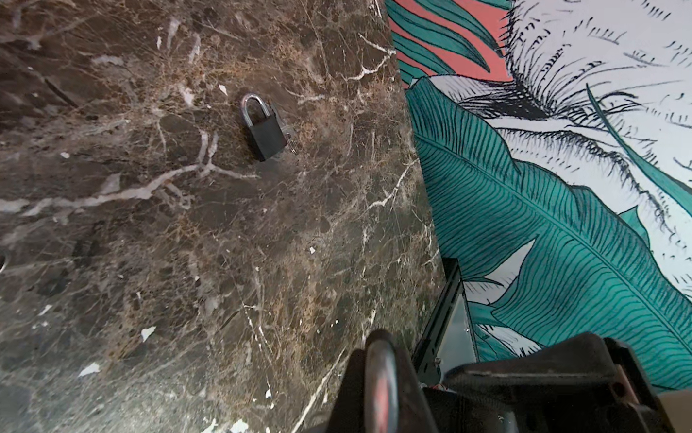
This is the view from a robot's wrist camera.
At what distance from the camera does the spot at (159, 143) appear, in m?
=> 0.220 m
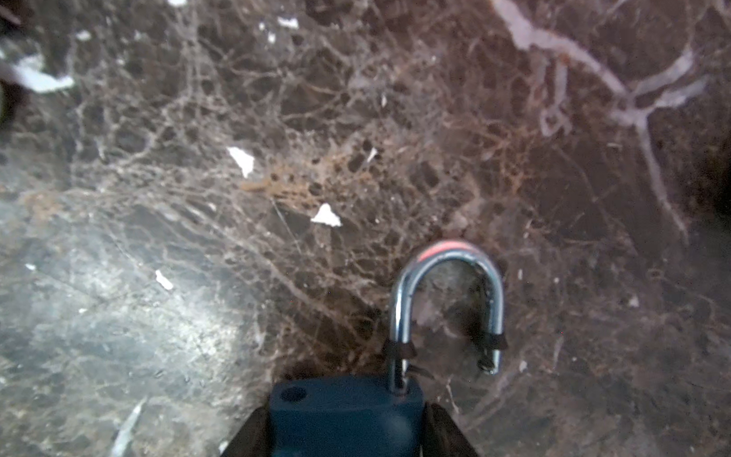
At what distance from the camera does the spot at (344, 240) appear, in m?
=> 0.091 m
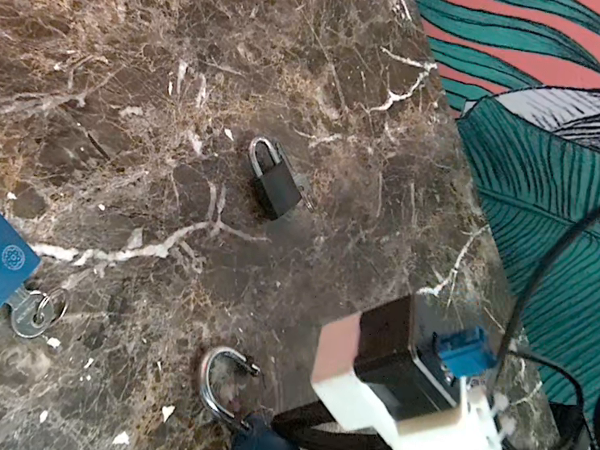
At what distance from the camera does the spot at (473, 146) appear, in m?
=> 0.705 m
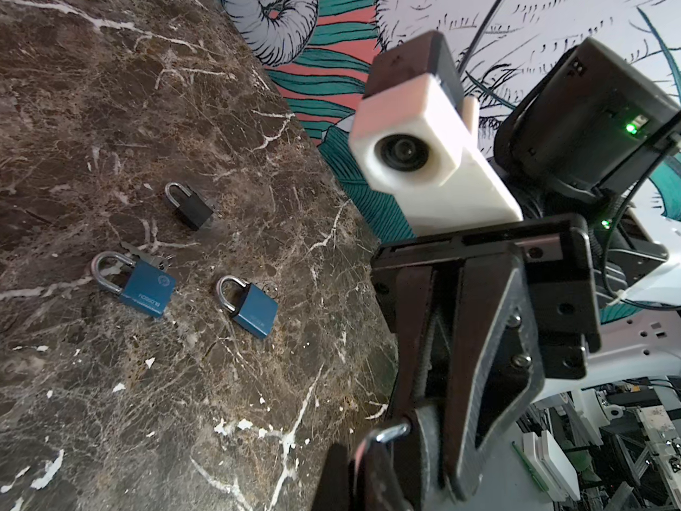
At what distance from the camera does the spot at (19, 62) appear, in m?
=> 0.325 m
